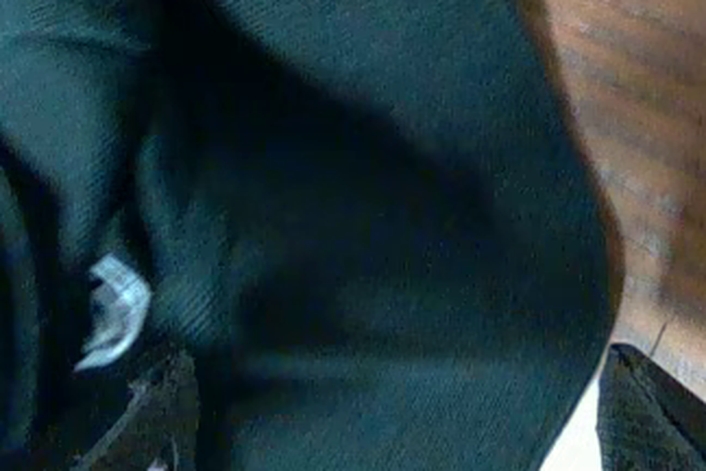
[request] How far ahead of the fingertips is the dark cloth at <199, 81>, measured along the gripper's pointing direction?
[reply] Something like 4.2 cm.
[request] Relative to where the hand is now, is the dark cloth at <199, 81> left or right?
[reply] For the dark cloth at <199, 81>, it's left.
